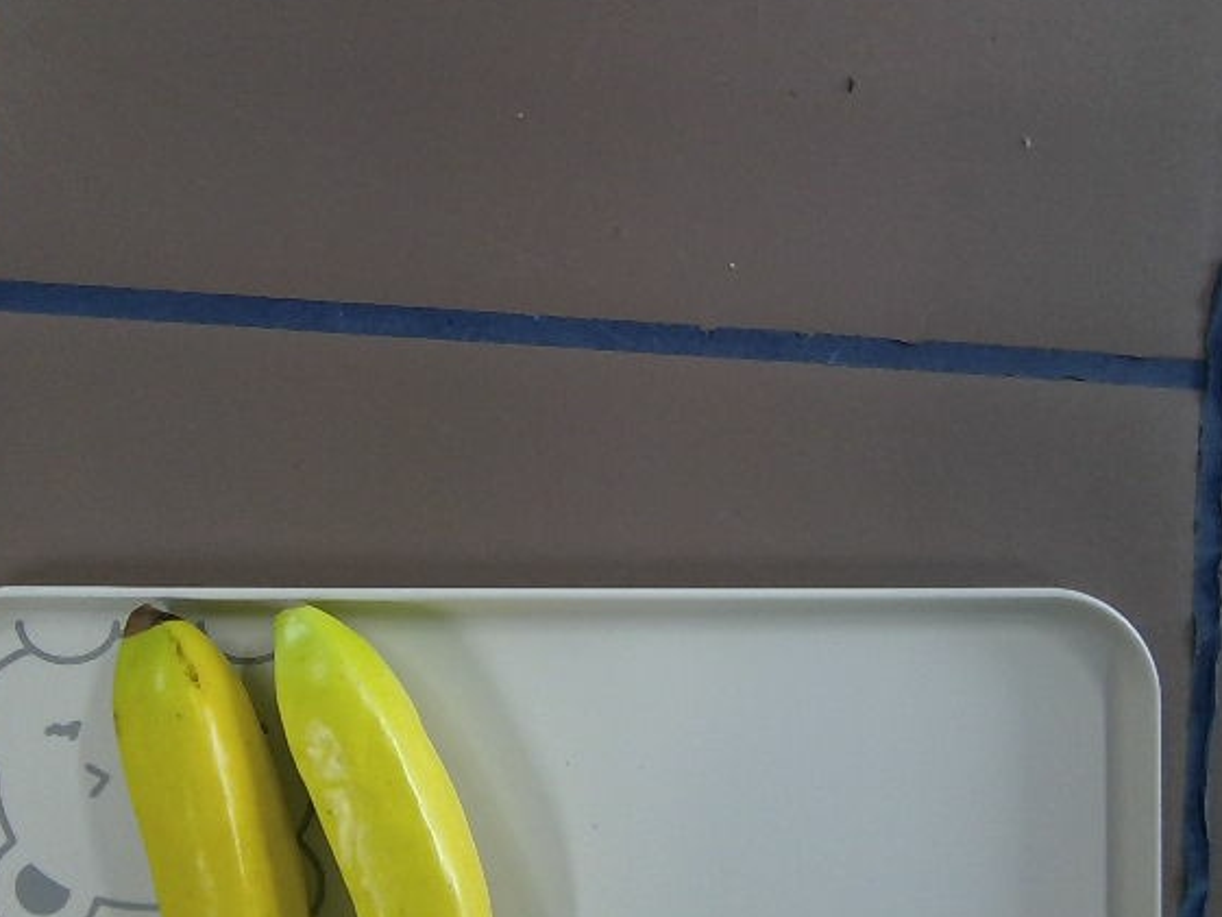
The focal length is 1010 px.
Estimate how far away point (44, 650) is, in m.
0.311
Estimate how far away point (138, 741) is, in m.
0.283
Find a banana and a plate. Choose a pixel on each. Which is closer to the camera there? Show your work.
Banana: at (371, 767), depth ≈ 28.3 cm
Plate: at (732, 789), depth ≈ 31.7 cm
Compare the depths: 28.3 < 31.7
Answer: banana
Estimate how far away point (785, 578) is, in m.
0.321
